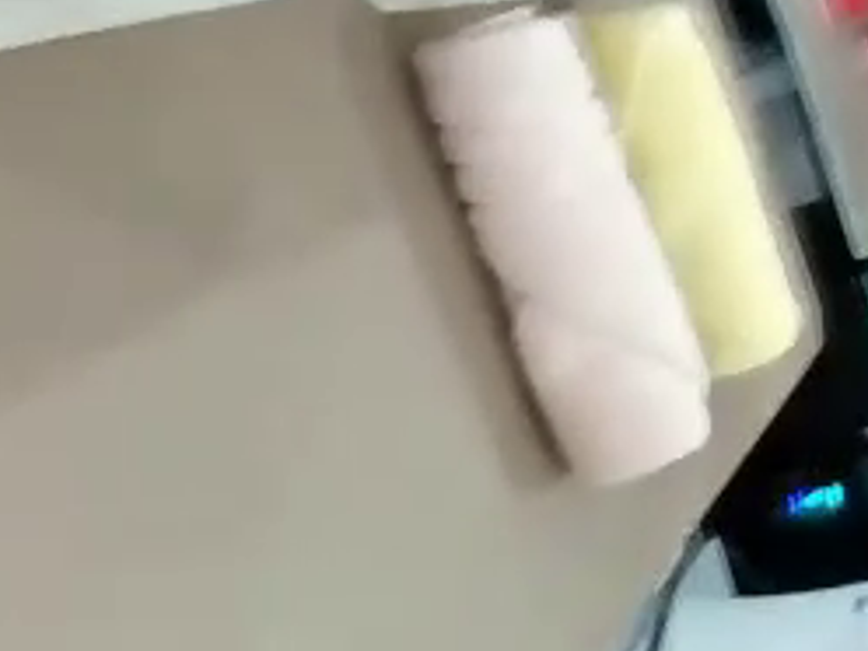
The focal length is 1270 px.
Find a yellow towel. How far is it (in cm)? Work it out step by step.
Location: (652, 54)
Edges: (637, 11), (763, 363)
Size in the image = √((763 - 637)² + (363 - 11)²) = 374 px
Actual size ≈ 21.0 cm
Depth = focal length · actual size / size in the image = 1270 · 21.0 / 374 = 71.3 cm
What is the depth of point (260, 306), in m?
0.437
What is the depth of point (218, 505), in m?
0.398
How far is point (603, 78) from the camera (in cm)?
67.3
